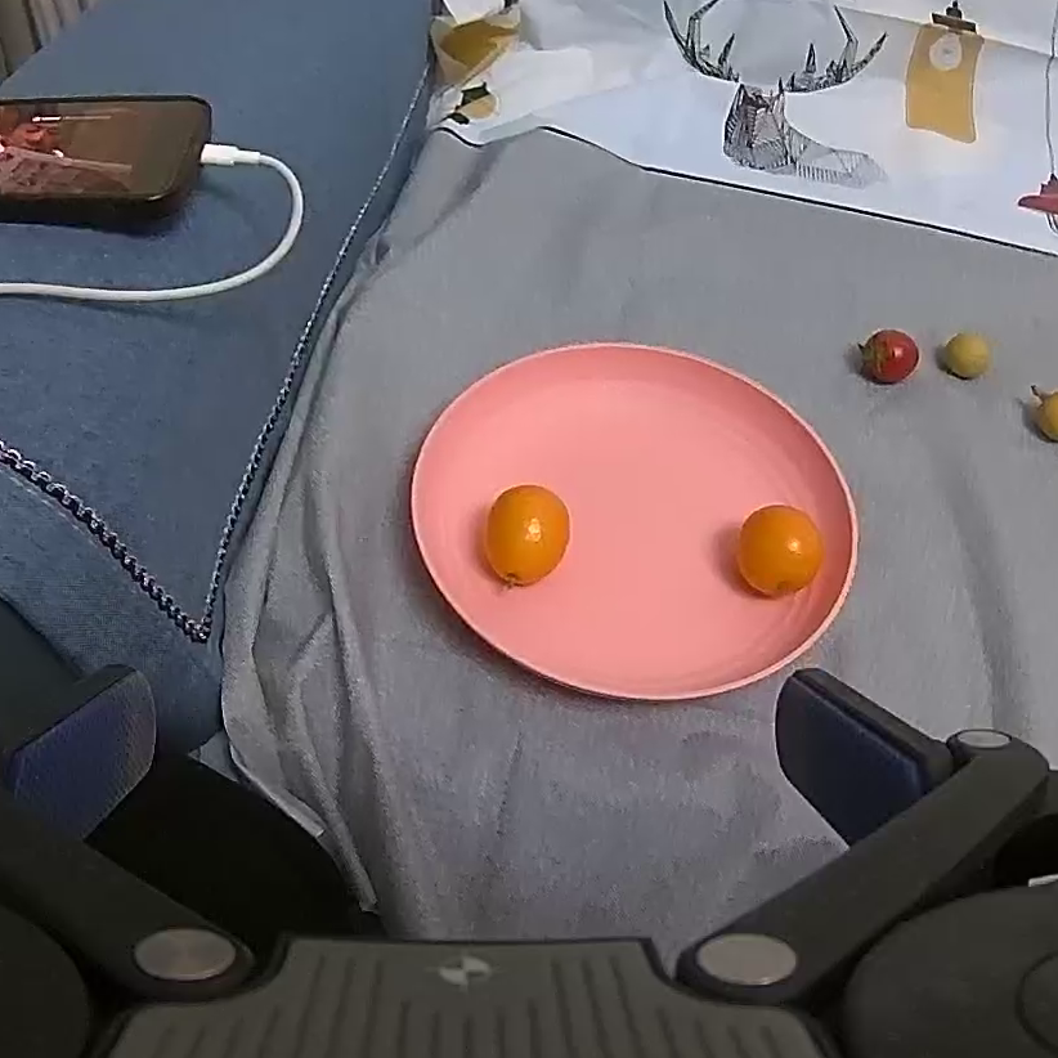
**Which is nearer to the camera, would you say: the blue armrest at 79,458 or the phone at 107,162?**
blue armrest

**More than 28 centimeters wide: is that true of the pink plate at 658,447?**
no

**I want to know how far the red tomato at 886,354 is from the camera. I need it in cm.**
49.9

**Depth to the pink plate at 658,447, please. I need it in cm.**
45.9

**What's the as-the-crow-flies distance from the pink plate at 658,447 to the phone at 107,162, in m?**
0.282

